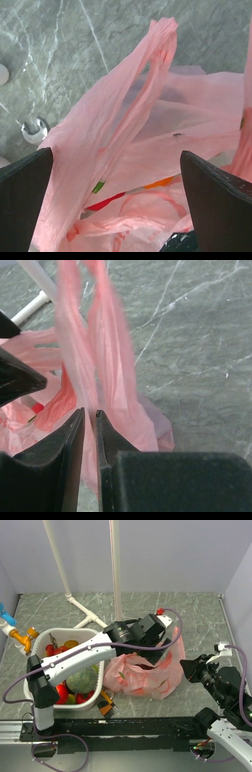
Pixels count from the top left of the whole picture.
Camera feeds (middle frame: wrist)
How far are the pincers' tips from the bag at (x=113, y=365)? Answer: Close to 3.8 centimeters.
